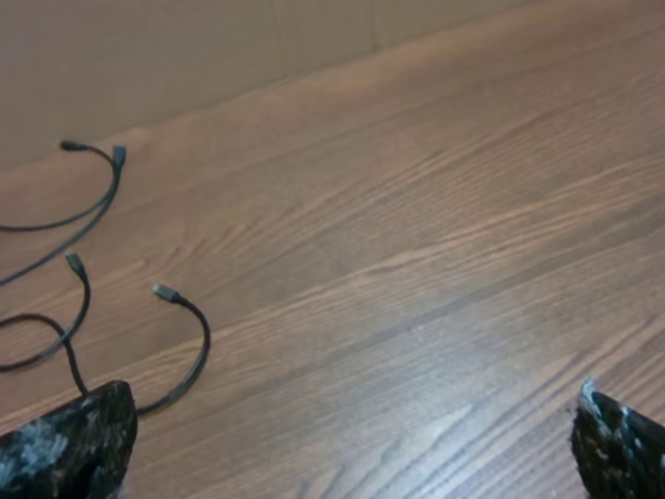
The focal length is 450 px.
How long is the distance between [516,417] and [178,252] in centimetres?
37.8

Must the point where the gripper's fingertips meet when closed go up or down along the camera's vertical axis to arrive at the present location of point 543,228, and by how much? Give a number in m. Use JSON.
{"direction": "up", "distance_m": 0.056}

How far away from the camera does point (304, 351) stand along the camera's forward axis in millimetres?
415

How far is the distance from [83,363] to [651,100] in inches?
28.57

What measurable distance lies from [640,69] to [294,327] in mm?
588

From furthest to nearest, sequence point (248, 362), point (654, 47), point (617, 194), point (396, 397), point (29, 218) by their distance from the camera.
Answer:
point (654, 47)
point (29, 218)
point (617, 194)
point (248, 362)
point (396, 397)

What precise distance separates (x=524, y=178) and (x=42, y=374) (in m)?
0.538

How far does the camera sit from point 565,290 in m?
0.412

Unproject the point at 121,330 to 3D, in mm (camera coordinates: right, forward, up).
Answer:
(-208, 456, -80)

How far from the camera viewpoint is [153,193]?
57.3 cm

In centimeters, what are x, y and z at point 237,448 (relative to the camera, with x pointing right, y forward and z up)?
(-7.7, 37.2, -16.3)

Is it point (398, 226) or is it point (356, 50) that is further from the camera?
point (356, 50)

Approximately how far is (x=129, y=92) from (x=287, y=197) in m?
0.291

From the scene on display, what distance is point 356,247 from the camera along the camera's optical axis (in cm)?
47.7

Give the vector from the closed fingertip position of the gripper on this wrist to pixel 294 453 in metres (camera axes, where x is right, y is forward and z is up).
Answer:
(-0.035, 0.267, -0.130)

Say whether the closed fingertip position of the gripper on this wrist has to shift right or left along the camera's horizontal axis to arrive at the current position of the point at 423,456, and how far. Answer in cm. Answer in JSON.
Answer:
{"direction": "right", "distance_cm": 6.6}

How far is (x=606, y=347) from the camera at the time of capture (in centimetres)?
37.5

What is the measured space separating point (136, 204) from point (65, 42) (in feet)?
0.708

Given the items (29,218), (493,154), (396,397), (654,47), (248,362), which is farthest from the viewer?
(654,47)

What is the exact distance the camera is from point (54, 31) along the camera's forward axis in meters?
0.554

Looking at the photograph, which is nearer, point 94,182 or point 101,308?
point 101,308

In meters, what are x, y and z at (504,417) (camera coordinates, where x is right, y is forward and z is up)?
(0.140, 0.354, -0.136)

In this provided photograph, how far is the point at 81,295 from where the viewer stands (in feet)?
1.608

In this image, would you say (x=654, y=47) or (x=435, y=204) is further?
(x=654, y=47)

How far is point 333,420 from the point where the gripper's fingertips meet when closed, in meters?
0.299

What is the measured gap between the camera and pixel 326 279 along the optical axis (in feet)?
1.508

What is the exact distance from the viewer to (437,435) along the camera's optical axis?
1.163 feet
